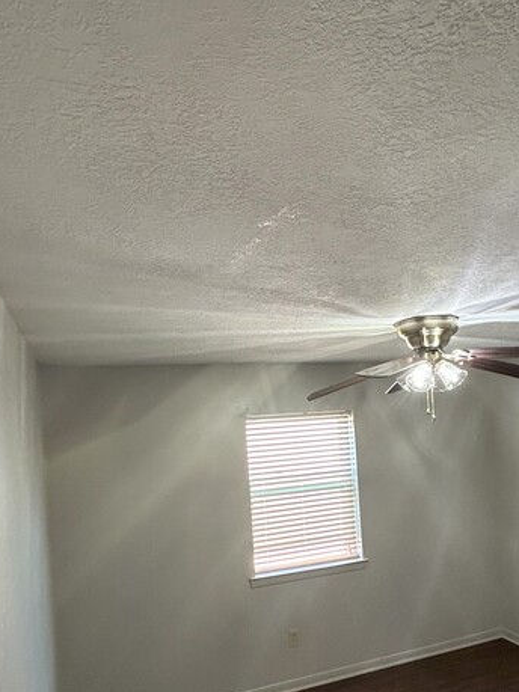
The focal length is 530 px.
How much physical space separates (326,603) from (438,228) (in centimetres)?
316

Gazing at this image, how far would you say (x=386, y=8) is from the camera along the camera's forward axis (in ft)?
2.23

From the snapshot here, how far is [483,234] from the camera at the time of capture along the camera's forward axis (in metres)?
1.42

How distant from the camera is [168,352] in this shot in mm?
3088

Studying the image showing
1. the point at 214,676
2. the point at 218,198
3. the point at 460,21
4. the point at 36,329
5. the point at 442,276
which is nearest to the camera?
the point at 460,21

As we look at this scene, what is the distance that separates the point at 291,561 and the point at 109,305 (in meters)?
2.57

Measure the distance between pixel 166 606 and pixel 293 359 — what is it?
188 cm

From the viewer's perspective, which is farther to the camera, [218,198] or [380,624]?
[380,624]

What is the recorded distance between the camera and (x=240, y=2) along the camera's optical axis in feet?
2.16

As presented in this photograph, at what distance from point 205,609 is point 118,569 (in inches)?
26.0

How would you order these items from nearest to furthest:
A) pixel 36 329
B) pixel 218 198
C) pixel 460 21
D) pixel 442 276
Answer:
pixel 460 21
pixel 218 198
pixel 442 276
pixel 36 329

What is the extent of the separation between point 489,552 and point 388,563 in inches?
38.9

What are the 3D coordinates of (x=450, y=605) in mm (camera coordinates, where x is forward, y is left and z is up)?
(3948, -1559, -2124)

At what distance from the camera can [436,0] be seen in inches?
26.5

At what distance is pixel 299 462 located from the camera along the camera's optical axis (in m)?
3.83

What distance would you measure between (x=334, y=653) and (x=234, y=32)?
396 centimetres

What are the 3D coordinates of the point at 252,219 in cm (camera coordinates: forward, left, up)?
(126, 1, 27)

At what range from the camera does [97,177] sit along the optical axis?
1.04 m

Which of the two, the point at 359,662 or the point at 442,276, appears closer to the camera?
the point at 442,276

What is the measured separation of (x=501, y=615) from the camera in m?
4.08

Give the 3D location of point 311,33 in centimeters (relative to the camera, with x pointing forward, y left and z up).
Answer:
(71, -7, 36)

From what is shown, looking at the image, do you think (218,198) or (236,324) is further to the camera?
(236,324)

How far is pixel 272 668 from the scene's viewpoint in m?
3.43
